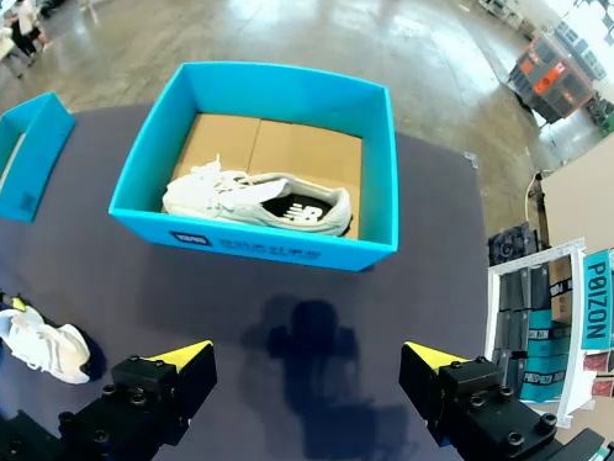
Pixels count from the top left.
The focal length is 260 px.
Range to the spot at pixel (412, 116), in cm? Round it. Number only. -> 167
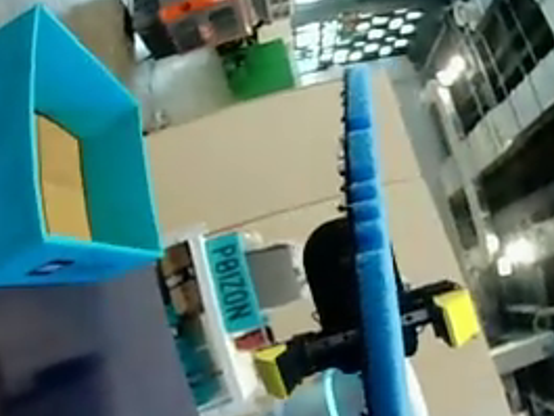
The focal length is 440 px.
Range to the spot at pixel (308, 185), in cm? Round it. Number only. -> 257
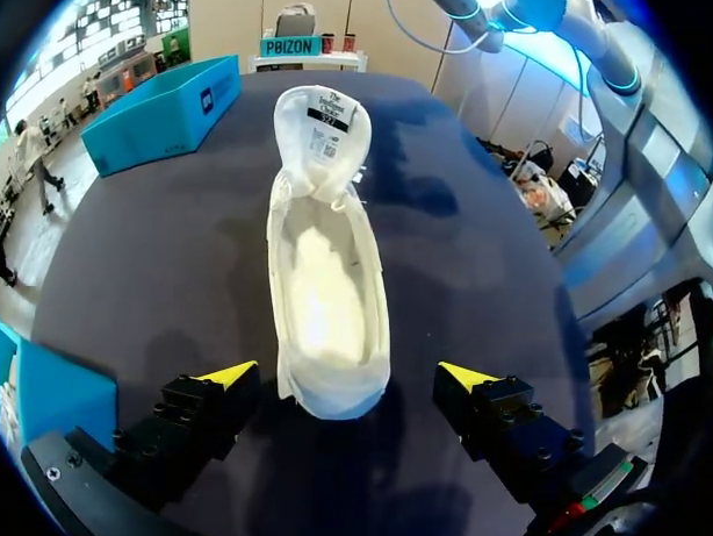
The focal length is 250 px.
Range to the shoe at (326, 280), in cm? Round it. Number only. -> 23
